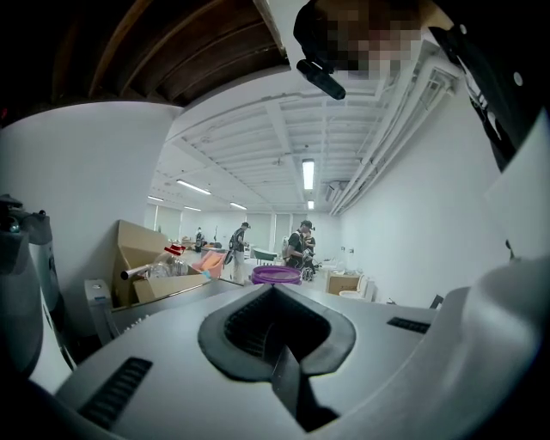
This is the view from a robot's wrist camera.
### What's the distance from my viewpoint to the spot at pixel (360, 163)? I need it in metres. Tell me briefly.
Depth: 1.64 m.

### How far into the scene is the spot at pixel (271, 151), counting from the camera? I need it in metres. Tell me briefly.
About 2.18 m.

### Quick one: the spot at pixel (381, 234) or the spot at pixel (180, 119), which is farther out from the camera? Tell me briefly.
The spot at pixel (381, 234) is more distant.

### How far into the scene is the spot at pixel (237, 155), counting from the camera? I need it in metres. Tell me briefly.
Approximately 2.36 m.

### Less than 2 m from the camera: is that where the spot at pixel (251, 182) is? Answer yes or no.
No.

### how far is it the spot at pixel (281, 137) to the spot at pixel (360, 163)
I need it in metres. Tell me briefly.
Estimated: 1.24 m.

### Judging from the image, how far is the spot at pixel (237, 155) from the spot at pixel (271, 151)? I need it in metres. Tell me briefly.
0.68 m

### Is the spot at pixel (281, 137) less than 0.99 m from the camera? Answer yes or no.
No.

